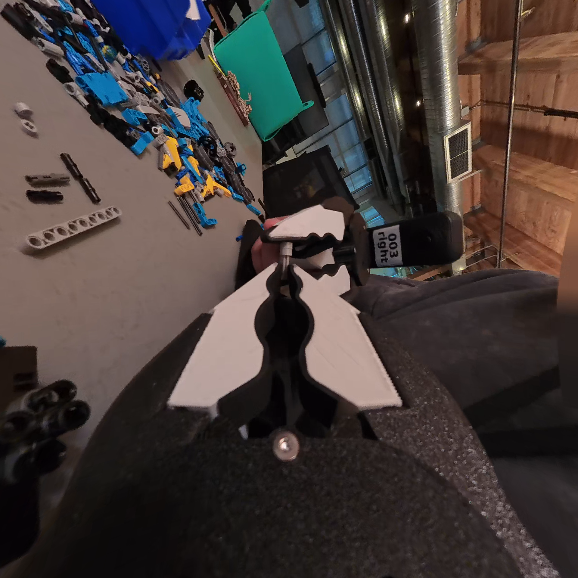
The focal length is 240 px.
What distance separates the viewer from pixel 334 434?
2.37 inches

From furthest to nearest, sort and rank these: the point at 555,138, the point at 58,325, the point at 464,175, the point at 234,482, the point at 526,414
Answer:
1. the point at 464,175
2. the point at 555,138
3. the point at 526,414
4. the point at 58,325
5. the point at 234,482

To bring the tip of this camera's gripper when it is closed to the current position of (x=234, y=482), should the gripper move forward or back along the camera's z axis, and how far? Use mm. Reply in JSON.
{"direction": "back", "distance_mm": 107}

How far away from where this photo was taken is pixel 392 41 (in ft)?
13.803

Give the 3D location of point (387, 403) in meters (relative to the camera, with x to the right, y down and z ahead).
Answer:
(0.026, 0.030, 0.064)

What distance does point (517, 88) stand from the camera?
9.424ft

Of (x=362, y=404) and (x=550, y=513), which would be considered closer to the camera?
(x=362, y=404)

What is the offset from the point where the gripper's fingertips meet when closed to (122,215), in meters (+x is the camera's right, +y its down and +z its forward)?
(-0.129, -0.043, 0.035)

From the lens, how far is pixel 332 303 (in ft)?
0.331

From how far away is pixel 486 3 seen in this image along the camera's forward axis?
2798 mm

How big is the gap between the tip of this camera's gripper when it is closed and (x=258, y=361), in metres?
0.086

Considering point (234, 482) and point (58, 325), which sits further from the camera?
point (58, 325)

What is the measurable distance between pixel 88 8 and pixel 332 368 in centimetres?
43.8

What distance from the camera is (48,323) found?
0.117 meters

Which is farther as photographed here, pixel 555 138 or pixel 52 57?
pixel 555 138

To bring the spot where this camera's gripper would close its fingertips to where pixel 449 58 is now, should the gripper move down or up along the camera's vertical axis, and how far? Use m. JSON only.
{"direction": "up", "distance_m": 2.565}

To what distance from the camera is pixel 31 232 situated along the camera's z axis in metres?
0.126

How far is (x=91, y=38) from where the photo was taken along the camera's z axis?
9.42 inches

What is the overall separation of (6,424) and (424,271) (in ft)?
17.459

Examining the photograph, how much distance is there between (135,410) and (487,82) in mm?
4961

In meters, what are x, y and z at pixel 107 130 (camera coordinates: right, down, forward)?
(-0.160, -0.140, 0.214)

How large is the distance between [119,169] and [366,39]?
6.333 meters

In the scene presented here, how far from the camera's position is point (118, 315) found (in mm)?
150

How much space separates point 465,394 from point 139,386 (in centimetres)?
25.5

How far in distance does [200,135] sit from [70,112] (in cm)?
26.1

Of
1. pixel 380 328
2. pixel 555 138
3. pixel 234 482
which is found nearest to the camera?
pixel 234 482

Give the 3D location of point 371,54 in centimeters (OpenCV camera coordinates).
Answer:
(153.3, -434.4, 448.4)
